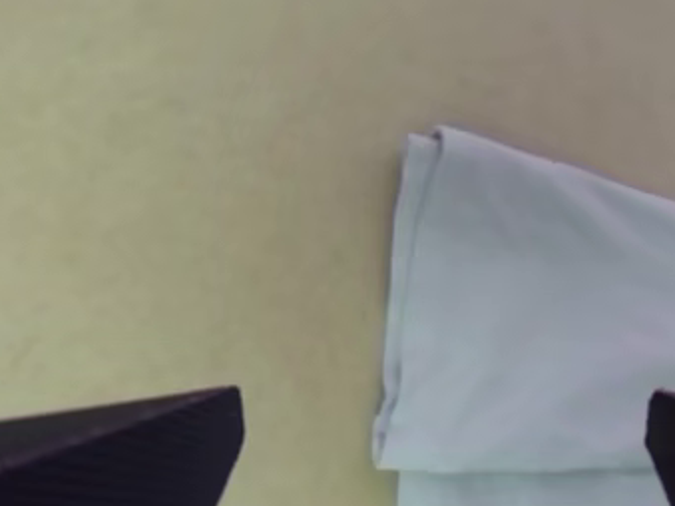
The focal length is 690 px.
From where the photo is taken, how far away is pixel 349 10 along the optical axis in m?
0.31

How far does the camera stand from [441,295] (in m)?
0.27

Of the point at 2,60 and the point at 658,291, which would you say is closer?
the point at 2,60

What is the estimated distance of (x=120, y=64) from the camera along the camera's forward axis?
0.890 feet

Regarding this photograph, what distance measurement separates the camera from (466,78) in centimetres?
31.7

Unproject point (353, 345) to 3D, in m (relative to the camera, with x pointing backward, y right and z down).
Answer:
(-0.259, 0.006, 0.035)

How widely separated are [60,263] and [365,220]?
0.397 feet

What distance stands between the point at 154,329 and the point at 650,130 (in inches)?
10.67

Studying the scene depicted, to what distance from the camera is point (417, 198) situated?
0.29m

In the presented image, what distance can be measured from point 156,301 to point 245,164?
66mm

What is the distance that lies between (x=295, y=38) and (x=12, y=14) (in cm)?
12.9

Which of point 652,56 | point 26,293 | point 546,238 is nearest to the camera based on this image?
point 26,293

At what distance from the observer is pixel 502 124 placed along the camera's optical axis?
31.3 cm

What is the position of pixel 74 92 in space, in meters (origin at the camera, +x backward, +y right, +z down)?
(-0.261, -0.109, -0.063)

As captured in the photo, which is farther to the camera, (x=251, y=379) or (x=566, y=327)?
(x=566, y=327)

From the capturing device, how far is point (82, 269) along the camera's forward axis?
0.24 m

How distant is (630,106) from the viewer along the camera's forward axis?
0.34m

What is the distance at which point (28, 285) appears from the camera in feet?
0.77

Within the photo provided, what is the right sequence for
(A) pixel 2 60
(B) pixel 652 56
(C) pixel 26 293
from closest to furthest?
(C) pixel 26 293, (A) pixel 2 60, (B) pixel 652 56

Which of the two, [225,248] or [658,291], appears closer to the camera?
[225,248]

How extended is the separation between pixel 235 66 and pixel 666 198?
0.732 feet

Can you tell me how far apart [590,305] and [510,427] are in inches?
2.72

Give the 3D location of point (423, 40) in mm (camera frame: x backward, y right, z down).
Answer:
(-317, 39, -102)
